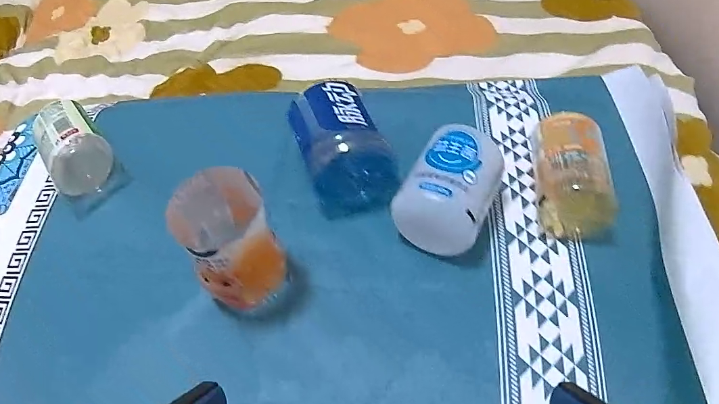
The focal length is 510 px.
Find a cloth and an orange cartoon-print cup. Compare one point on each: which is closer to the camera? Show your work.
Cloth: pixel (379, 400), depth ≈ 30.2 cm
Orange cartoon-print cup: pixel (217, 211), depth ≈ 27.2 cm
Comparison: 27.2 < 30.2
Closer: orange cartoon-print cup
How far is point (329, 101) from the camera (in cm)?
35.8
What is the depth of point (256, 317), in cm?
33.5
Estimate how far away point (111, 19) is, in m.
0.942
